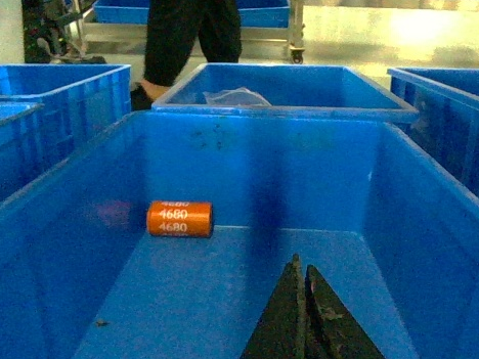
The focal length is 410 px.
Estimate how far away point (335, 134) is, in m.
0.50
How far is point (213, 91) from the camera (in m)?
0.94
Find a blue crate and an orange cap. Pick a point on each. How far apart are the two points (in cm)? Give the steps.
Blue crate: pixel (461, 303), depth ≈ 28.2 cm
Orange cap: pixel (180, 219), depth ≈ 51.0 cm
Offset across the image ≈ 23.5 cm
Depth offset = 51.0 - 28.2 = 22.8 cm
Total distance = sqrt(offset across the image^2 + depth offset^2) = sqrt(23.5^2 + 22.8^2) = 32.7 cm
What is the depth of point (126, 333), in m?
0.37
